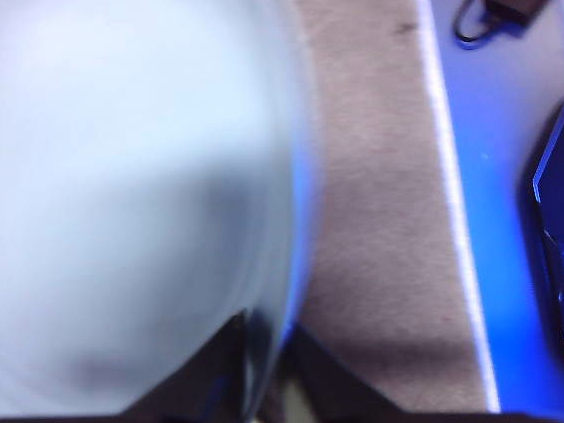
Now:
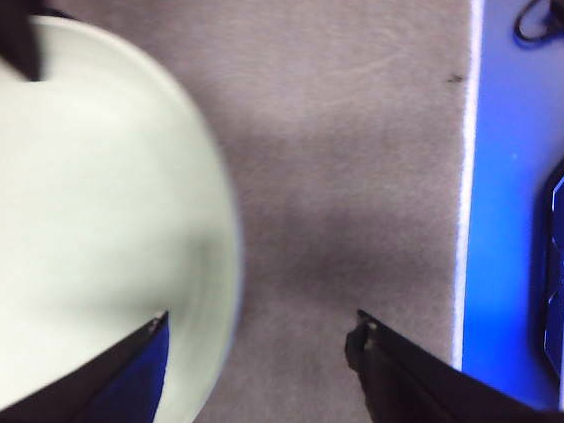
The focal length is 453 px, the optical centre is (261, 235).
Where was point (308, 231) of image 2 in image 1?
hidden
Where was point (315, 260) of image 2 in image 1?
hidden
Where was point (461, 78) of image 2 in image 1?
[411, 26]
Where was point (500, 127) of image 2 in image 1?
[463, 130]
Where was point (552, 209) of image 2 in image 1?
[538, 201]
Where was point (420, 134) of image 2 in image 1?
[378, 103]
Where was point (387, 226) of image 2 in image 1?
[362, 225]
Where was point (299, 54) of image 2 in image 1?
hidden
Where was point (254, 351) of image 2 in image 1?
out of view
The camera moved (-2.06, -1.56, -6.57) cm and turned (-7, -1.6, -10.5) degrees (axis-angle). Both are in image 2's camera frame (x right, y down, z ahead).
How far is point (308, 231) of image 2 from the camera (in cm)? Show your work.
Same point in image 1: hidden, so can't triangulate
Estimated depth ~ 30.0 cm
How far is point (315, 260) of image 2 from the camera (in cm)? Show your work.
Same point in image 1: hidden, so can't triangulate
Estimated depth ~ 29.7 cm
